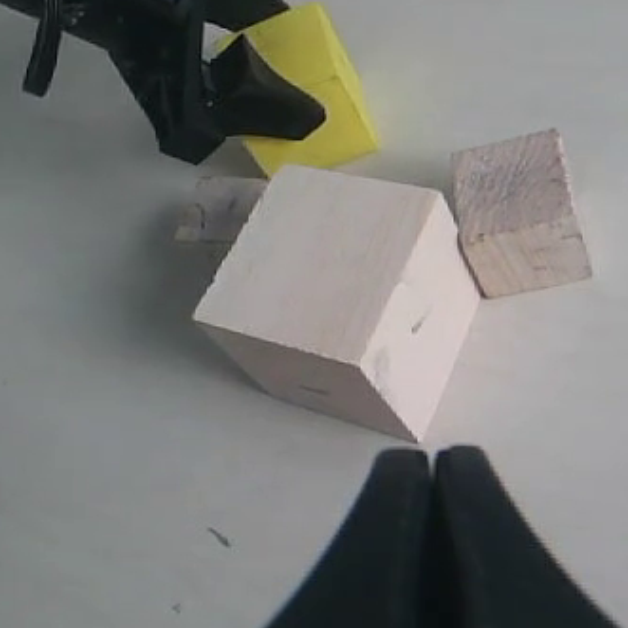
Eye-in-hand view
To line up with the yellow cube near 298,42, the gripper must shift left.
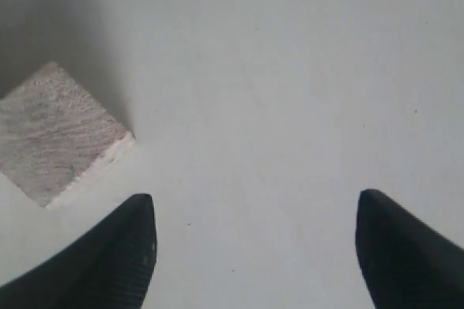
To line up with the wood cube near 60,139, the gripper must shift left.
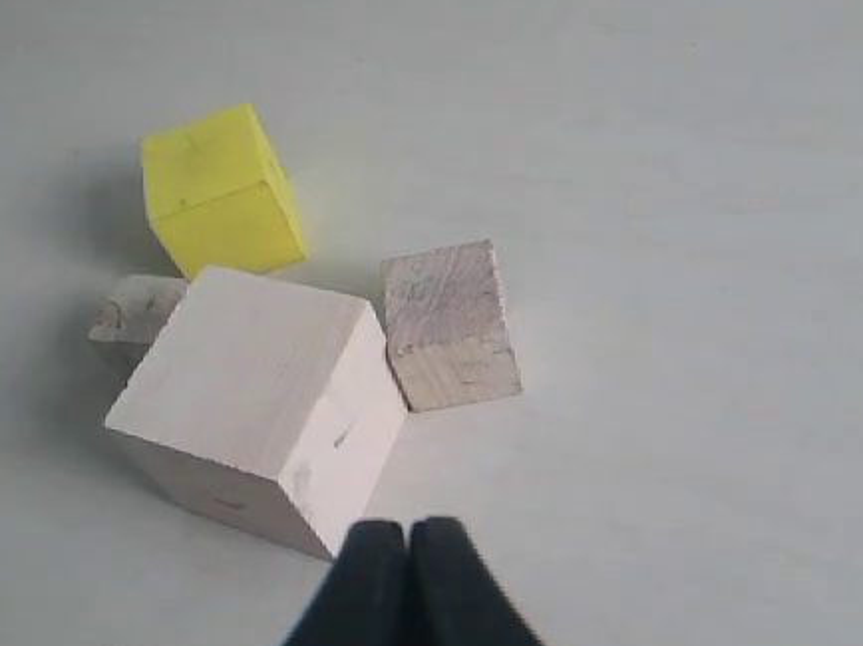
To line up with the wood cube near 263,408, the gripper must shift left.
